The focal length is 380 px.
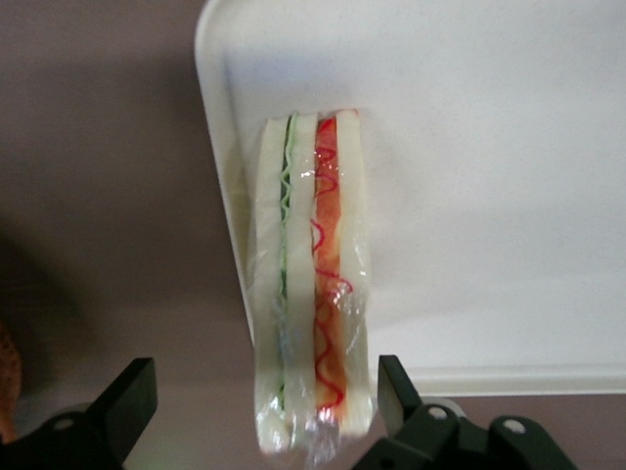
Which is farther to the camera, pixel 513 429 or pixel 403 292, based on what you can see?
pixel 403 292

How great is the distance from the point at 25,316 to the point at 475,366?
0.33m

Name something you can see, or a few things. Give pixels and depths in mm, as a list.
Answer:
- sandwich (311, 295): 152 mm
- tray (489, 147): 198 mm

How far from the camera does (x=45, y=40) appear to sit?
0.18 meters

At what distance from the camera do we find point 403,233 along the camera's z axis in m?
0.23

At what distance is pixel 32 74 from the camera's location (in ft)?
0.62

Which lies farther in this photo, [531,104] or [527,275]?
[527,275]

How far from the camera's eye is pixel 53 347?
287 millimetres

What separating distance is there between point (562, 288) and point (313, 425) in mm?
188

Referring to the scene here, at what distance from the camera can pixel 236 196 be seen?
0.699 feet

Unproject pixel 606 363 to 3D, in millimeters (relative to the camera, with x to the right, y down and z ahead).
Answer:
(215, 91, 278)

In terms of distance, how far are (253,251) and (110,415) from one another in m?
0.08

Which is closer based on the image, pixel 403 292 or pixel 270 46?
pixel 270 46

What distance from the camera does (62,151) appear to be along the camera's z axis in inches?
8.20

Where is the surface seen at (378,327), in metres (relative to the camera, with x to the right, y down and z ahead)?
(0.043, 0.061, 0.265)

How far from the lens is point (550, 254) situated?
0.23m

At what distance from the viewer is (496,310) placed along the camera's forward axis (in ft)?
0.83

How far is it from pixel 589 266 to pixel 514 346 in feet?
0.25
